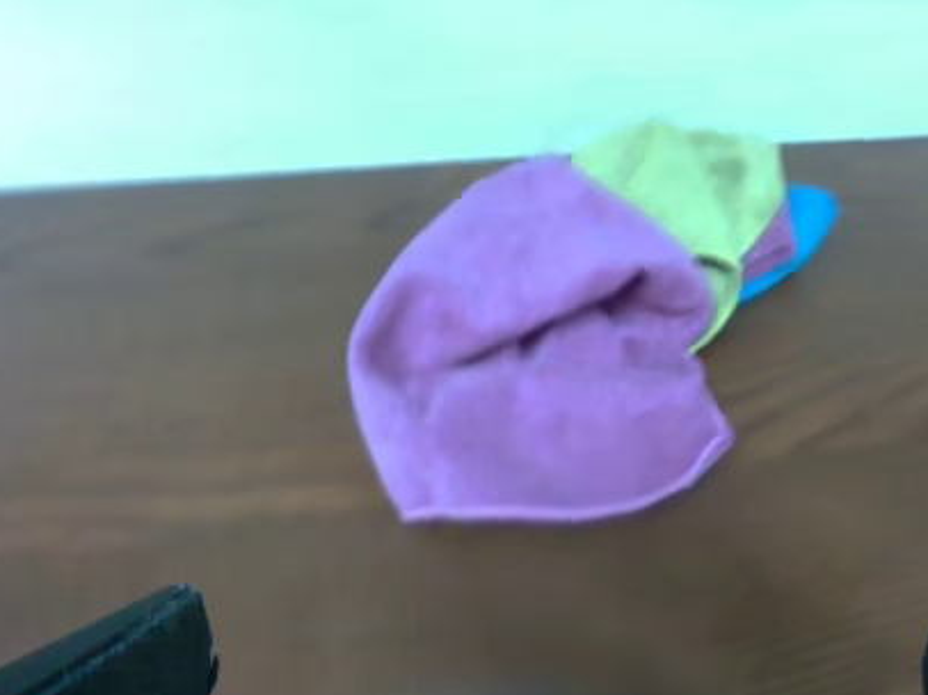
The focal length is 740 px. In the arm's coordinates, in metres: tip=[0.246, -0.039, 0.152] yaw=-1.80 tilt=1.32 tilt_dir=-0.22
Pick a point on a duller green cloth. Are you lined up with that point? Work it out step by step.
Duller green cloth: at (700, 177)
Going straight down, the gripper lands: below the picture
Gap right in the picture ≈ 0.071 m
Gap up in the picture ≈ 0.351 m
Picture right, in the arm's axes = (cos(yaw), sin(yaw)) = (cos(-1.80), sin(-1.80)) = (-0.227, -0.974)
Picture up, in the arm's axes = (-sin(yaw), cos(yaw)) = (0.974, -0.227)
Move = gap right × picture right + gap up × picture up = 0.071 × (-0.227, -0.974) + 0.351 × (0.974, -0.227) = (0.326, -0.149) m
Target = tip + move = (0.246, -0.039) + (0.326, -0.149) = (0.572, -0.188) m
Length of the move = √(0.326² + (-0.149)²) = 0.358 m
Lined up (within 0.02 m)? 0.358 ≥ 0.02, so no
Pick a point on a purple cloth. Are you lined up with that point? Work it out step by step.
Purple cloth: at (533, 401)
Going straight down, the gripper lands: below the picture
Gap right in the picture ≈ -0.018 m
Gap up in the picture ≈ 0.197 m
Picture right, in the arm's axes = (cos(yaw), sin(yaw)) = (cos(-1.80), sin(-1.80)) = (-0.227, -0.974)
Picture up, in the arm's axes = (-sin(yaw), cos(yaw)) = (0.974, -0.227)
Move = gap right × picture right + gap up × picture up = -0.018 × (-0.227, -0.974) + 0.197 × (0.974, -0.227) = (0.196, -0.027) m
Target = tip + move = (0.246, -0.039) + (0.196, -0.027) = (0.442, -0.066) m
Length of the move = √(0.196² + (-0.027)²) = 0.198 m
Lined up (within 0.02 m)? 0.198 ≥ 0.02, so no
